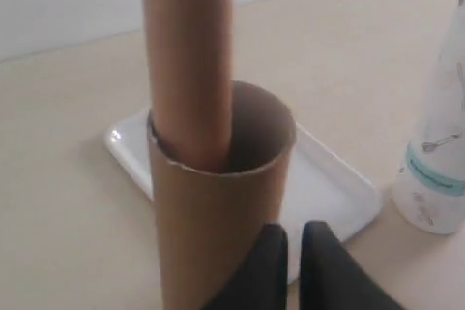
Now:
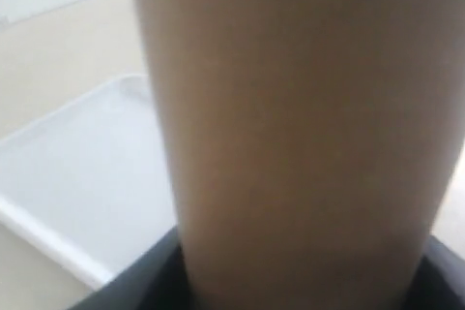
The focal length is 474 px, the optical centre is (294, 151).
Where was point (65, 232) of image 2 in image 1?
hidden
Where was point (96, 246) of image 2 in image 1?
hidden
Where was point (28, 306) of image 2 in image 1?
[135, 234]
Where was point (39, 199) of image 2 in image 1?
hidden
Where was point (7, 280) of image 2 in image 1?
[126, 213]
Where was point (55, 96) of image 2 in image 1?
hidden
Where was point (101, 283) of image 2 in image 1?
hidden
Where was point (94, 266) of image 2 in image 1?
hidden
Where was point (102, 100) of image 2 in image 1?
hidden
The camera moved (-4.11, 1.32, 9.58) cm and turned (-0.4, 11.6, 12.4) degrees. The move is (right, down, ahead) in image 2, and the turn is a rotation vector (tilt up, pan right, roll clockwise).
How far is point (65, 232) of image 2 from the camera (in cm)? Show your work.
In image 1: hidden, so can't triangulate
Depth ≈ 34.3 cm
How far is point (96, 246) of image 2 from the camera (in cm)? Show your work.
In image 1: hidden, so can't triangulate
Depth ≈ 33.8 cm
